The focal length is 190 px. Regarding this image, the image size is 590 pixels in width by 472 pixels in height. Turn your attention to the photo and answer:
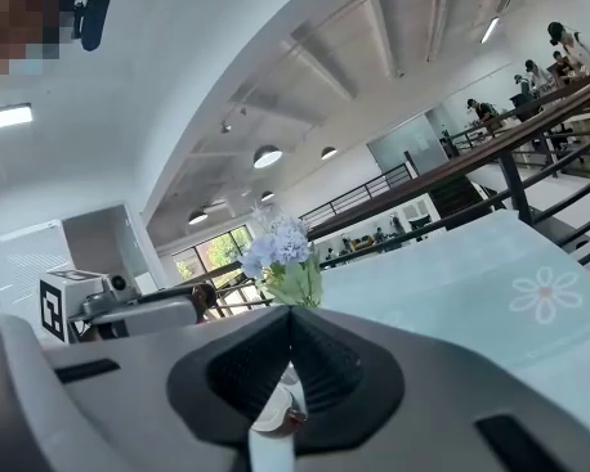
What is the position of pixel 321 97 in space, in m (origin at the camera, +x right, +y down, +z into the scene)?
(0.675, -3.366, 3.967)

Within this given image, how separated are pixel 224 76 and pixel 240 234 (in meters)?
5.46

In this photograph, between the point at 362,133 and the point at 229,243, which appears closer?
the point at 362,133

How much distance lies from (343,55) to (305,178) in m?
3.74

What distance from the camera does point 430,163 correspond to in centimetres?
466.6

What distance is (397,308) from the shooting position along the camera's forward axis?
48.5cm

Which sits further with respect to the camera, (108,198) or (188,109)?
(108,198)

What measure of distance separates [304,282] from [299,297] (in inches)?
1.06

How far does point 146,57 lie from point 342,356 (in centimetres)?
279.1

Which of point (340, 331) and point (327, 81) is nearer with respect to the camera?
point (340, 331)

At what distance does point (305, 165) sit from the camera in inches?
229.90

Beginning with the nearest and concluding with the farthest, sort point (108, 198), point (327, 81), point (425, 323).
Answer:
point (425, 323), point (108, 198), point (327, 81)

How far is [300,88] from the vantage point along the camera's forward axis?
11.074ft

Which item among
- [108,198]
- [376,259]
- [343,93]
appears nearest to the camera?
[376,259]

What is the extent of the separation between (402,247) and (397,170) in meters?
5.54

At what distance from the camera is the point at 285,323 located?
0.10 metres

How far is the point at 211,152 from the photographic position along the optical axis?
379.7 cm

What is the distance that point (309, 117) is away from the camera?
4.60m

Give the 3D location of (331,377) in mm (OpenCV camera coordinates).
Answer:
(16, 62, 77)

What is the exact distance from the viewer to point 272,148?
2897 millimetres

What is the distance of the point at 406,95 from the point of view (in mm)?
4143

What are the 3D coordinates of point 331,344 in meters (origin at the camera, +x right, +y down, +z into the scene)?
(0.015, 0.045, 0.077)

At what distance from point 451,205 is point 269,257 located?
16.038 feet
